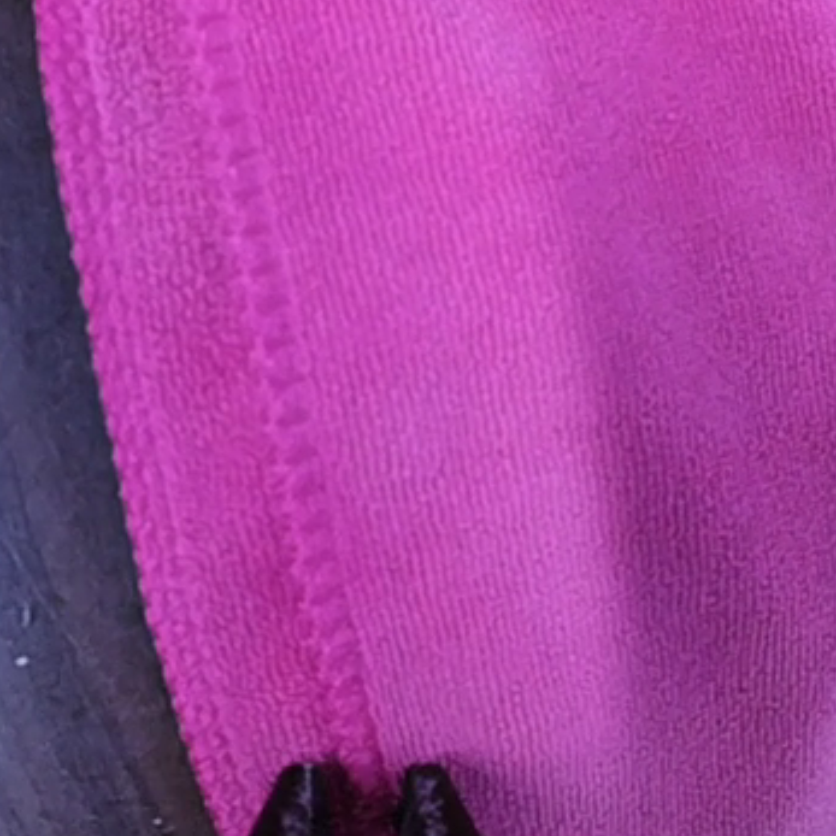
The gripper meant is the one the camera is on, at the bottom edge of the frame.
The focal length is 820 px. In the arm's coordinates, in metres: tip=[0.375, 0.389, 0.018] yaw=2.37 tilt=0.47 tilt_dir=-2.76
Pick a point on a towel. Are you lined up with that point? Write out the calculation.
Towel: at (654, 343)
Spot straight below the gripper: (365, 798)
Offset right in the image ≈ 0.038 m
Offset up in the image ≈ 0.057 m
Image right, in the arm's axes = (cos(yaw), sin(yaw)) = (cos(2.37), sin(2.37)) = (-0.717, 0.697)
Image up, in the arm's axes = (-sin(yaw), cos(yaw)) = (-0.697, -0.717)
Move = offset right * image right + offset up * image up = 0.038 * (-0.717, 0.697) + 0.057 * (-0.697, -0.717) = (-0.067, -0.014) m
Goal = tip + move = (0.375, 0.389) + (-0.067, -0.014) = (0.308, 0.375) m
Length of the move = sqrt((-0.067)^2 + (-0.014)^2) = 0.068 m
Lined up (within 0.02 m)? 0.068 >= 0.02, so no
